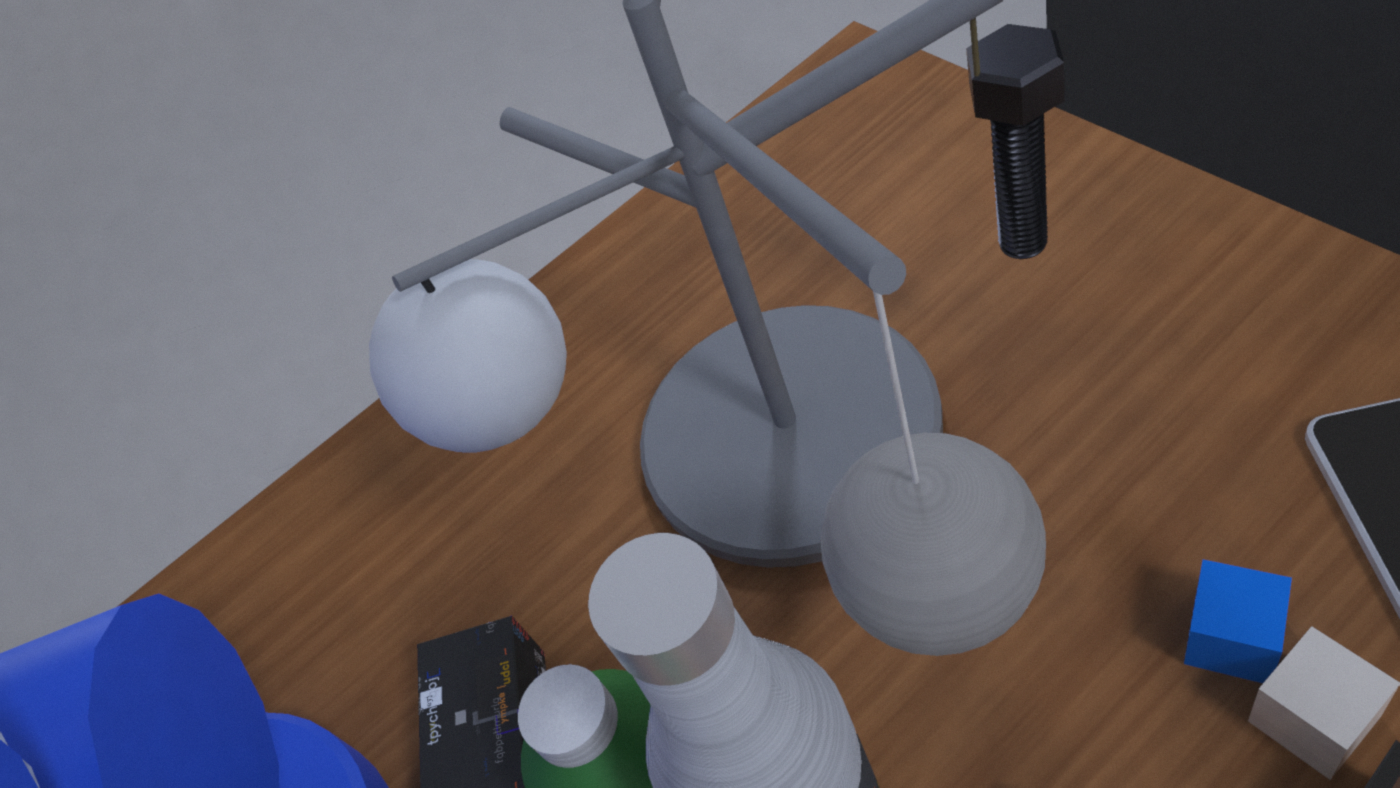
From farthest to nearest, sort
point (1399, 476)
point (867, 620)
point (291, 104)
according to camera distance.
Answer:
point (291, 104)
point (1399, 476)
point (867, 620)

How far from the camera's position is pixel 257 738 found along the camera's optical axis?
417 millimetres

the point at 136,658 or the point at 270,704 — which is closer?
the point at 136,658

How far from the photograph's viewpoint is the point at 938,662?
0.463 meters

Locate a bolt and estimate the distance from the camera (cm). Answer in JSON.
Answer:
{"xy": [1017, 127], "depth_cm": 40.9}

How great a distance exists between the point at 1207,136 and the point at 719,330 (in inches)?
19.02

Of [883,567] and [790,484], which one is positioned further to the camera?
[790,484]

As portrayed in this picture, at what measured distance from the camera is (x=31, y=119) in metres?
2.248

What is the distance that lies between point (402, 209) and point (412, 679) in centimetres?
134.8

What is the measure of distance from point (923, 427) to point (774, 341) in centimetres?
9.4

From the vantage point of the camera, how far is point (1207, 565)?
0.427 meters

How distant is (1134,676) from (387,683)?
12.98 inches

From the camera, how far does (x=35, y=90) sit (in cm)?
231.8

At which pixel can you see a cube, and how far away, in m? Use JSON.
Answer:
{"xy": [1322, 702], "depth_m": 0.387}

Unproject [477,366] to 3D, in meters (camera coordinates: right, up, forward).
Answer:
(-0.071, 0.009, 0.356)

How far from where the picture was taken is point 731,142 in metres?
0.322

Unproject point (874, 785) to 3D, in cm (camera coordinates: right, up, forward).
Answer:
(5.6, -12.5, 35.7)

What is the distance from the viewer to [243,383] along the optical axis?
1.614 m

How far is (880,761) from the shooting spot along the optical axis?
446 millimetres
